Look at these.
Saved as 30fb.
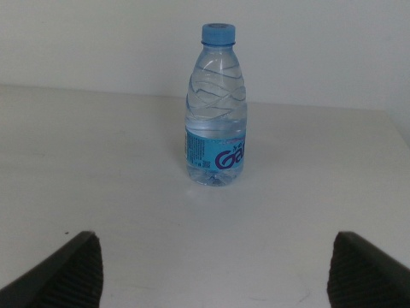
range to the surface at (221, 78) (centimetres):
37.0
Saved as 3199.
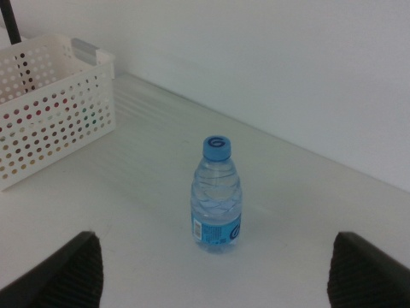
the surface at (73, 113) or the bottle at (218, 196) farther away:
surface at (73, 113)
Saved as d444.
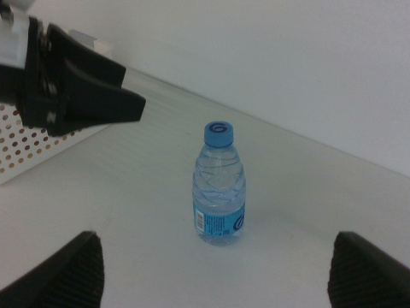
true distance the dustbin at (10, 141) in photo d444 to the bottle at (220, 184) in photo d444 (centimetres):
32.5
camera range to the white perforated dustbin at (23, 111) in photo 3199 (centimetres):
54.9
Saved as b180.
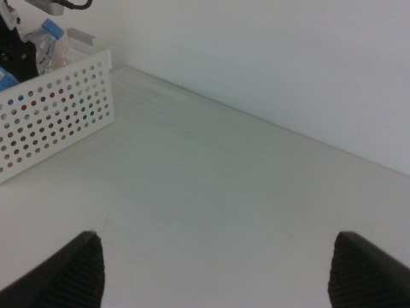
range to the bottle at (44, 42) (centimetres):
60.0
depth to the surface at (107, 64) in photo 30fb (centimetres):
63.5
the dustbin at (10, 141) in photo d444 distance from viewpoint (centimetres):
55.5
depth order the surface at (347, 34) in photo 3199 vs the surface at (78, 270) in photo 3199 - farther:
surface at (347, 34) in photo 3199
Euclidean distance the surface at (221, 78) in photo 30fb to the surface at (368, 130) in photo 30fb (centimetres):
29.1
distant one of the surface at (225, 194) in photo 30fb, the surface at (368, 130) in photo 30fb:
surface at (368, 130) in photo 30fb
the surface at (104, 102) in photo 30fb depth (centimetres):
62.0
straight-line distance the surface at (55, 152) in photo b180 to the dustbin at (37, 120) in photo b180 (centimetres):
7.9
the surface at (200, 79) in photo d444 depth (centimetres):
77.0
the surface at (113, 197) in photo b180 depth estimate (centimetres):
57.1
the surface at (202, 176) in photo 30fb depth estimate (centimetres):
42.0
